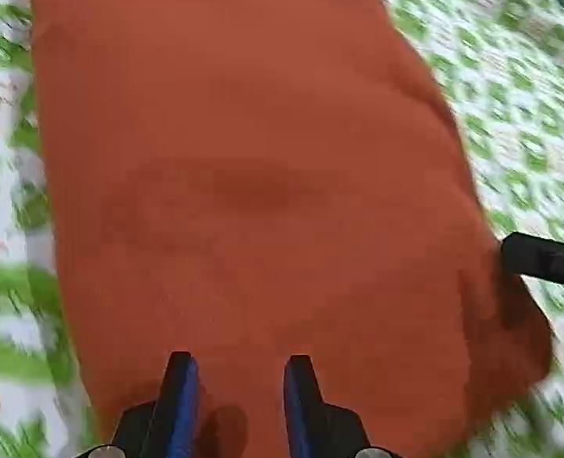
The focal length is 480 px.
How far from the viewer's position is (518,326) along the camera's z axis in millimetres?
224

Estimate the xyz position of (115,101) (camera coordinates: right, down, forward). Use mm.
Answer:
(-62, -49, 170)

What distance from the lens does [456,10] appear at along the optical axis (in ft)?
1.427

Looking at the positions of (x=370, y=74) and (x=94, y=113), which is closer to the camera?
(x=94, y=113)

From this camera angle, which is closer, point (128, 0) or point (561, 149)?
point (128, 0)

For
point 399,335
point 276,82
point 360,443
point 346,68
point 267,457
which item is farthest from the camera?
point 346,68

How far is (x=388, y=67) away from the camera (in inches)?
10.53

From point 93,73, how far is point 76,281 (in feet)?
0.274

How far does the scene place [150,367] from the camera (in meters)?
0.139

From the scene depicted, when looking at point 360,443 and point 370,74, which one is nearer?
point 360,443

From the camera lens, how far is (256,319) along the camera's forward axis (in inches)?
6.34

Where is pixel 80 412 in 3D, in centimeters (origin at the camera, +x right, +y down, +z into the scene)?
(-6.9, 6.4, 14.9)

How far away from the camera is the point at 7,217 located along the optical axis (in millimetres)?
166

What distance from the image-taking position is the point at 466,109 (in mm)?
400

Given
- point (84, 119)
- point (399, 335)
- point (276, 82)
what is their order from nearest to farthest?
point (84, 119) → point (399, 335) → point (276, 82)

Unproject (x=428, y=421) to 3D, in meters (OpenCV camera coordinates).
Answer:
(0.062, 0.079, 0.183)

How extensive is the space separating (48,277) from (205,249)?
0.203ft

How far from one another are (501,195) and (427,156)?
0.171m

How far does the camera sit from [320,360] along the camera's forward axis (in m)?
0.168

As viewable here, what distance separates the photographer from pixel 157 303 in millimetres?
148

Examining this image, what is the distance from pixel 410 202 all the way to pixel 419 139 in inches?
1.87

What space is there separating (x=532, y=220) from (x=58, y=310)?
365mm
